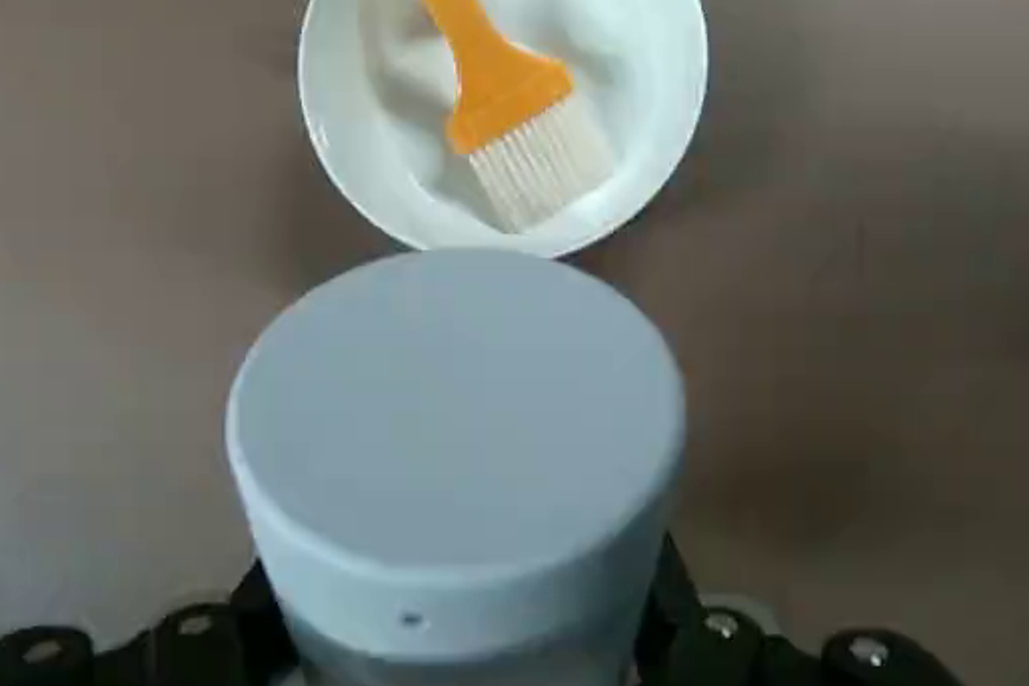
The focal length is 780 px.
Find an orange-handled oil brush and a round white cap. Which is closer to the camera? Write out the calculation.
Orange-handled oil brush: pixel (538, 151), depth ≈ 25.1 cm
Round white cap: pixel (452, 431), depth ≈ 9.1 cm
Depths: 9.1 < 25.1
Closer to the camera: round white cap
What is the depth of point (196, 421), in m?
0.27
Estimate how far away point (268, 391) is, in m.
0.10
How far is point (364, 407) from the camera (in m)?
0.09
